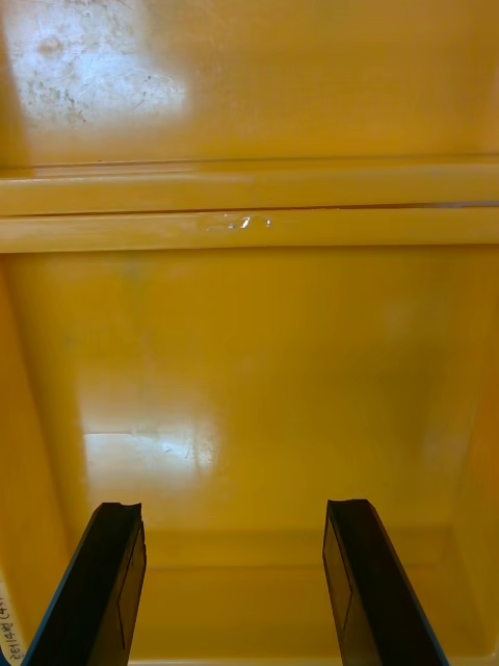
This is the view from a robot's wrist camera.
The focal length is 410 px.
(1) Roughly how far is the surface at (187, 592) from the surface at (426, 101) in the actual scene (metres)? Answer in JSON.
Solution: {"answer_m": 0.371}
(2) Checking: how far is the surface at (222, 623) from my camera right now (metres)? Answer in JSON.
Solution: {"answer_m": 0.301}
(3) I need the actual distance from the surface at (222, 623) to the surface at (81, 223), not the on-screen one. In metres, please. Answer in JSON.
Solution: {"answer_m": 0.301}
(4) Which is at less depth: the surface at (263, 586) or the surface at (81, 223)? Answer in JSON.
Solution: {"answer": "surface at (81, 223)"}
(5) Is the surface at (426, 101) less than 0.5 meters from the camera? Answer in JSON.
Solution: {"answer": true}
(6) Note to self: check how much farther the surface at (187, 592) is from the camera than the surface at (299, 117). In metres, please. Answer in JSON.
Solution: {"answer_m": 0.104}
